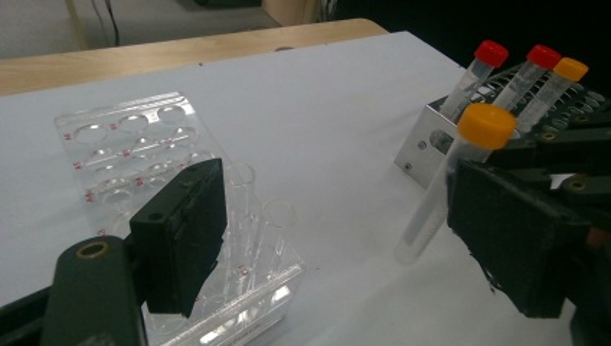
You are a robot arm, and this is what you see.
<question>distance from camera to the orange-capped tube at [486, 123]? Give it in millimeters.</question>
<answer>Roughly 127 mm.</answer>
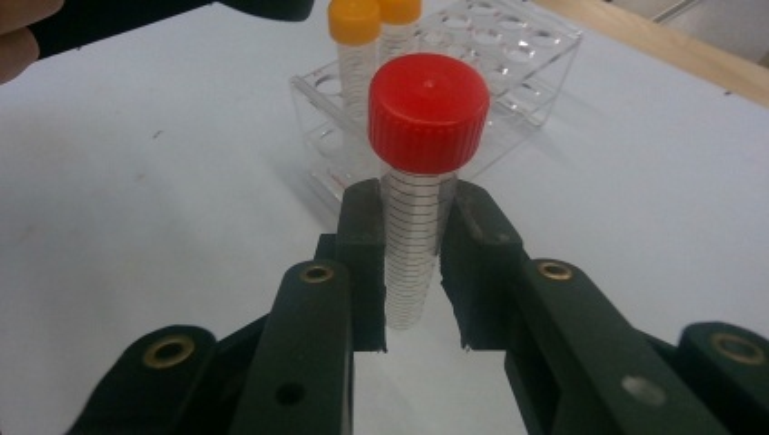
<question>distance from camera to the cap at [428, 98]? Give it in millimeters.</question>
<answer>Roughly 61 mm.</answer>
